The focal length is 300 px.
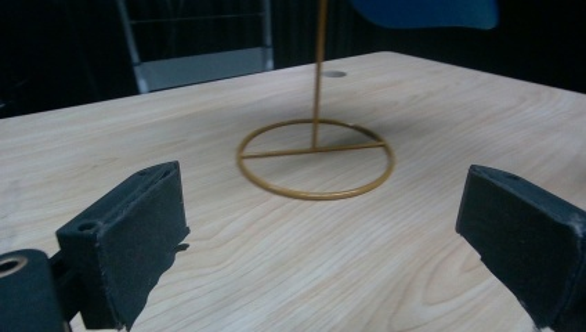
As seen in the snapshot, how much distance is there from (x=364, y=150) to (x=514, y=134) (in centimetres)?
18.9

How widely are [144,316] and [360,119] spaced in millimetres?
315

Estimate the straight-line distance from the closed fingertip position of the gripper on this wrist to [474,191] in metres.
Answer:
0.051

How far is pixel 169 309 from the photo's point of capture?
0.166 metres

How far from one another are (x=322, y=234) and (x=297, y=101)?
10.73 inches

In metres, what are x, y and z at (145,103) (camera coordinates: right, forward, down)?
(-0.219, 0.444, -0.094)

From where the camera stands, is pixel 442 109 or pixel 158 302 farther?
pixel 442 109

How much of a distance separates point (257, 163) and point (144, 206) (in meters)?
0.225

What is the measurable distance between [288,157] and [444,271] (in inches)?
6.82

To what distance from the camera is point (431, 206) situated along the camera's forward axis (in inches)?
9.43

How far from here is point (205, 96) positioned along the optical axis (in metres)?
0.467

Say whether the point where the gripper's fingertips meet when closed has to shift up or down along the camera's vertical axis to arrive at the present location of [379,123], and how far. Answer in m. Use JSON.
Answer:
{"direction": "up", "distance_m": 0.061}

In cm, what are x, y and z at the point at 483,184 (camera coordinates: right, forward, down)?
(5.3, 8.4, 0.5)

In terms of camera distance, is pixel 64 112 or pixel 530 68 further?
pixel 530 68

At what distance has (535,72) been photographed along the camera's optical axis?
1.022 m

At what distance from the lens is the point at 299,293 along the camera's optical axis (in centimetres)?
17.4

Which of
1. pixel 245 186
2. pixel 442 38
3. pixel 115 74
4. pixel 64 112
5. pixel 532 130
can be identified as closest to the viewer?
pixel 245 186

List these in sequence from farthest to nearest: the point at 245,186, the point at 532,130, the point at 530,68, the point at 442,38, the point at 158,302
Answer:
the point at 442,38
the point at 530,68
the point at 532,130
the point at 245,186
the point at 158,302

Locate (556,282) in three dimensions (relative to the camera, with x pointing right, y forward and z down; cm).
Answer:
(5.5, 6.2, 2.4)

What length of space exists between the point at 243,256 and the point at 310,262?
0.044 metres

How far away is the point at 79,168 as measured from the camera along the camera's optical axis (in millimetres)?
292

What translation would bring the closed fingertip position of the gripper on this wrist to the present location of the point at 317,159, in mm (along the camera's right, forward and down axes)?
(15, 189, -14)

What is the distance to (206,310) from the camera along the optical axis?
16.5 cm

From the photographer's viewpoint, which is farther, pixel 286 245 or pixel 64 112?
pixel 64 112

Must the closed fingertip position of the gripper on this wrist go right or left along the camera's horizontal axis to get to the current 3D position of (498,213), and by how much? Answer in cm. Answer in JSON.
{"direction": "right", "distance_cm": 4.4}

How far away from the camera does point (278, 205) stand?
0.243m

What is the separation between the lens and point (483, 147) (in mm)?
324
